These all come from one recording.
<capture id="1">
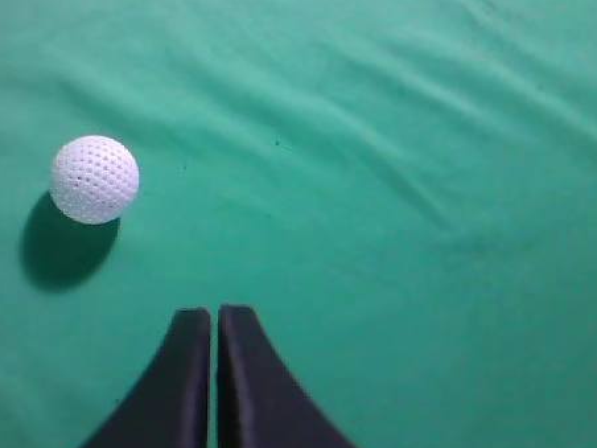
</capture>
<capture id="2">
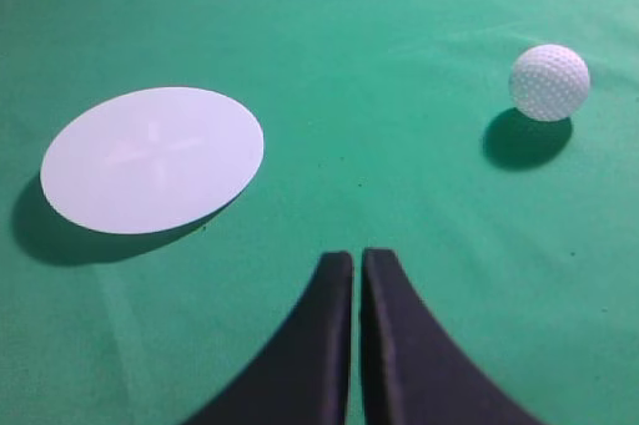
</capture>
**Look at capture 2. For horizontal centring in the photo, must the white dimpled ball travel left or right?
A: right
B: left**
B

